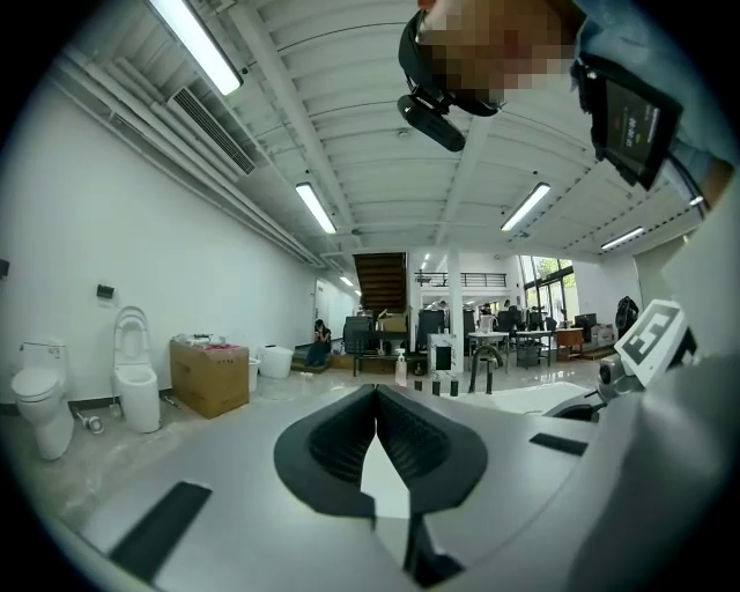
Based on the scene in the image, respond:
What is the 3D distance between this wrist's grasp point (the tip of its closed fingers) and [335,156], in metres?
2.46

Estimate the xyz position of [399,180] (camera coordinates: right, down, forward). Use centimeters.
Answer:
(36.2, -163.1, 215.9)

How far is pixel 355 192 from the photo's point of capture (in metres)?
2.43

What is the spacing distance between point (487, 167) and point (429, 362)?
128.10 inches

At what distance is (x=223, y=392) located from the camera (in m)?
1.28

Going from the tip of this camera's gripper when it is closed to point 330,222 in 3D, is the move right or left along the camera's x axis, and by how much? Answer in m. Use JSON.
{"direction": "left", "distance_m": 0.697}

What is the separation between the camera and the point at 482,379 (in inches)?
103.79

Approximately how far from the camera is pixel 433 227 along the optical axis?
10.860ft

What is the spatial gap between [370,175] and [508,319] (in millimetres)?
4107

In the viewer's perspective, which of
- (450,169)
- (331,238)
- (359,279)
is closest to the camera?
(450,169)

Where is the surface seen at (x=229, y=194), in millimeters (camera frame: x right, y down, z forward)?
(-1895, -1359, 1717)

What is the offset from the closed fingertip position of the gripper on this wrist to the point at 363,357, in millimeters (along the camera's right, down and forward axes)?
(-197, 1104, 3143)

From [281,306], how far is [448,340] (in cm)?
339.6

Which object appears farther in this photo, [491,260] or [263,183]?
[491,260]

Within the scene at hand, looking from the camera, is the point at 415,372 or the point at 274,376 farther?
the point at 415,372

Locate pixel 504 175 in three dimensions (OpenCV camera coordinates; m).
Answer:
(1.773, -1.662, 1.741)

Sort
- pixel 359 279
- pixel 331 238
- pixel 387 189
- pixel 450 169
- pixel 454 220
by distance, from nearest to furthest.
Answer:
pixel 450 169, pixel 387 189, pixel 454 220, pixel 331 238, pixel 359 279

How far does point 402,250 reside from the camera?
12.722 feet

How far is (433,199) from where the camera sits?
8.161 ft

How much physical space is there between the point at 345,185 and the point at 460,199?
180.5cm

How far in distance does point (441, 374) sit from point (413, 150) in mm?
3376

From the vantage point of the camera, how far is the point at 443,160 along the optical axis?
172.9cm

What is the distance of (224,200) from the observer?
1.88 meters

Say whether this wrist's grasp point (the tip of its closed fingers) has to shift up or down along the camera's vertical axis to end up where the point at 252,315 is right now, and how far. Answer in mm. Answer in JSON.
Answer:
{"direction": "down", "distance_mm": 248}

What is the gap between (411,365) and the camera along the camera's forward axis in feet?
10.87

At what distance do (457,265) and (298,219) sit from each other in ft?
11.24
